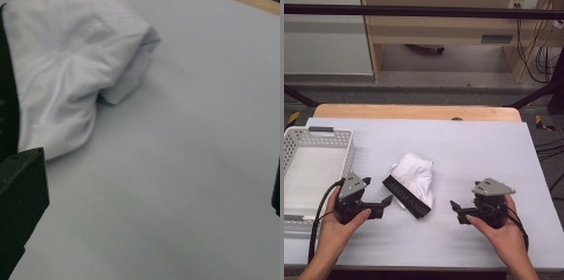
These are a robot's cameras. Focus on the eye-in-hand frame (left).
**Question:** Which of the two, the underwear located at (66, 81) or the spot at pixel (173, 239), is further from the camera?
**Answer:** The underwear located at (66, 81)

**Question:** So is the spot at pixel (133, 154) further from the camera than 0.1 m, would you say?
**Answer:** Yes

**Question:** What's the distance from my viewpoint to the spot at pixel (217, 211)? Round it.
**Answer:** 17 cm

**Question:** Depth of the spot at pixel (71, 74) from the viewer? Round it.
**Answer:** 19 cm

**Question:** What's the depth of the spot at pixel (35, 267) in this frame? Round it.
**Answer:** 15 cm

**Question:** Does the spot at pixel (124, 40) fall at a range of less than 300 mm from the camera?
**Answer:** Yes

